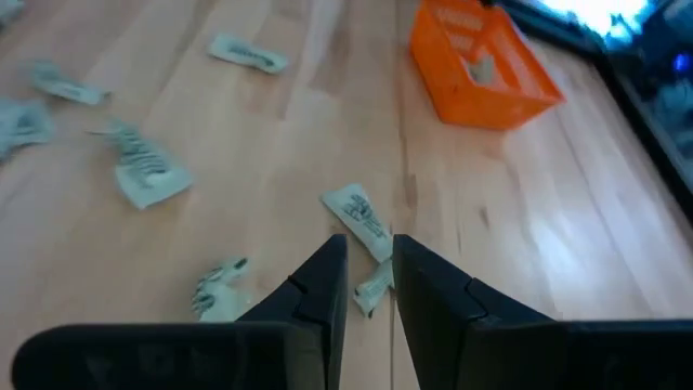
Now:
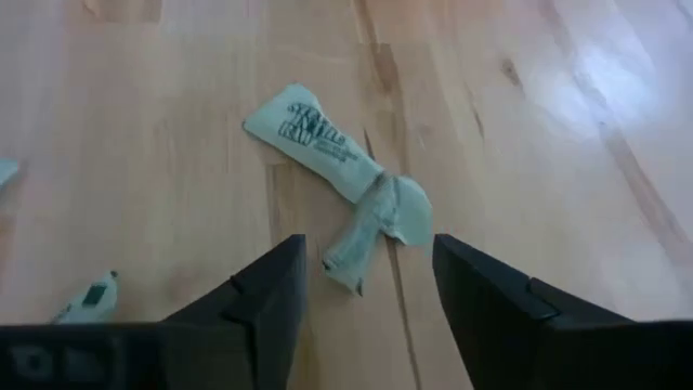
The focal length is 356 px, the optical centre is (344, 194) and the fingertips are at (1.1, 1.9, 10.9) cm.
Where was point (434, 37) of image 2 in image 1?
[442, 179]
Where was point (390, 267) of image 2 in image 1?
[389, 309]
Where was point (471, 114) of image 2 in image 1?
[455, 234]
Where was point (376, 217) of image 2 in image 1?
[391, 274]
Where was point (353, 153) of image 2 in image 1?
[385, 234]
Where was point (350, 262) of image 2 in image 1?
[371, 294]
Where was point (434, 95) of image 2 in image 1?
[436, 216]
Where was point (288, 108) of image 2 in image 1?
[351, 197]
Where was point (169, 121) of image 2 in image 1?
[277, 182]
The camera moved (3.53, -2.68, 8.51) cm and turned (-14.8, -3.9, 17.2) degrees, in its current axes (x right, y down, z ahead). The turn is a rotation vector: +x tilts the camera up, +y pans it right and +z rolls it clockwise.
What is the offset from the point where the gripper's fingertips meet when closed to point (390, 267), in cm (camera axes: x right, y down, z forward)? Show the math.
Same point in image 1: (389, 309)
Lens distortion: small
Corrected for the turn = (389, 309) rotated by (14.8, 3.9, -17.2) degrees = (429, 194)
Shift in y = 194 − 267 = -73 px
Pixels from centre = 194 − 194 = 0 px
Depth = (focal length × move down − pixels from centre × move ahead) ÷ shift = (356 × (-2.68) − 0 × 8.51) ÷ (-73) = (-954.08 − 0) ÷ (-73) = -954.08 ÷ (-73) = 13.1 cm
Right of the camera = (x − centre x) × depth ÷ focal length = (390 − 344) × 13.1 ÷ 356 = 1.7 cm
Down from the camera = (y − centre y) × depth ÷ focal length = (267 − 194) × 13.1 ÷ 356 = 2.7 cm
From the fingertips = (right, down, depth) − fingertips = (1.7, 2.7, 13.1) − (1.1, 1.9, 10.9) = (0.6, 0.8, 2.2) cm
Between the fingers? no
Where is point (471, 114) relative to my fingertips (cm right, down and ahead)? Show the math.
Same point in image 1: (455, 234)
Lens distortion: small, but there's too little parallax to triangulate reliably
Estimated depth ≈ 16.8 cm
Right of the camera = (x − centre x) × depth ÷ focal length = (471 − 344) × 16.8 ÷ 356 = 6.0 cm
Down from the camera = (y − centre y) × depth ÷ focal length = (114 − 194) × 16.8 ÷ 356 = -3.8 cm
From the fingertips = (right, down, depth) − fingertips = (6.0, -3.8, 16.8) − (1.1, 1.9, 10.9) = (4.9, -5.7, 5.9) cm
Between the fingers? no
